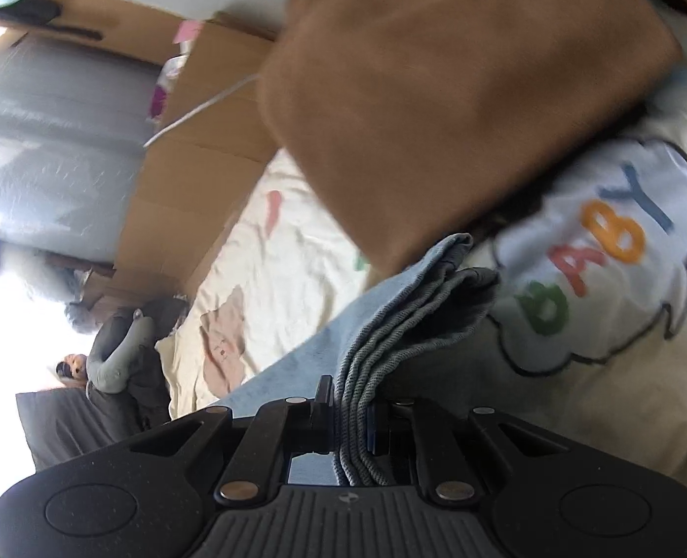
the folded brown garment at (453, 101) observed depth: 197 millimetres
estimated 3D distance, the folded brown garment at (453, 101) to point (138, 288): 1014 millimetres
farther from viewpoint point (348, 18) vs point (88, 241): point (88, 241)
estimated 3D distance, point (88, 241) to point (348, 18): 885 millimetres
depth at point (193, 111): 474 millimetres
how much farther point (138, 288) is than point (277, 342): 504 millimetres
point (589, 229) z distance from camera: 185 millimetres
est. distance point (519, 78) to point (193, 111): 464 millimetres
